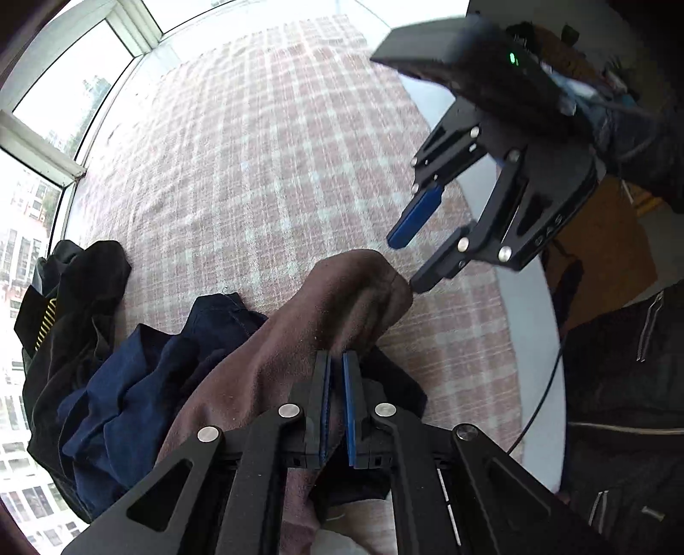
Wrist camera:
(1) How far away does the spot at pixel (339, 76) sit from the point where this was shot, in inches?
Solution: 11.5 inches
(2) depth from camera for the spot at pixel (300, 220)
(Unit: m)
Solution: 0.254 meters
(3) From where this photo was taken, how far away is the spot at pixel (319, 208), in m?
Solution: 0.254 meters
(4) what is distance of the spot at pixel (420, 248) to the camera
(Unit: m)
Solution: 0.237 meters
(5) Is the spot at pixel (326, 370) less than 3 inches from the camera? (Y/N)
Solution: N
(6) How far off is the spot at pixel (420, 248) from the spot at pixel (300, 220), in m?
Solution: 0.120 meters
